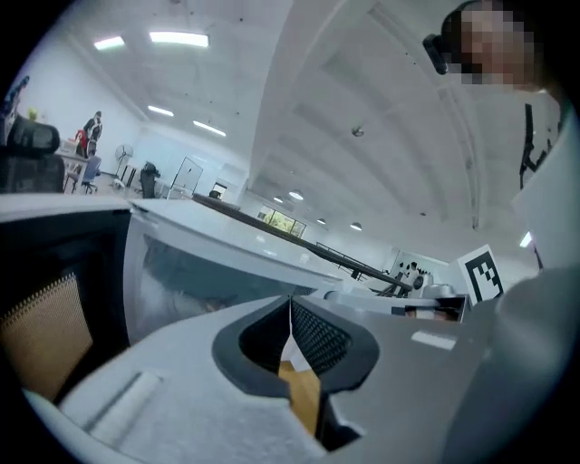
### What distance separates the spot at x=227, y=350 from the camera? Roughly is fine.
Approximately 45 mm

### What's the distance to the spot at x=268, y=303 from the camera position? Roughly is fine.
Approximately 95 mm

### Which has more distance from the camera: the spot at x=299, y=310 or the spot at x=344, y=323?
The spot at x=299, y=310

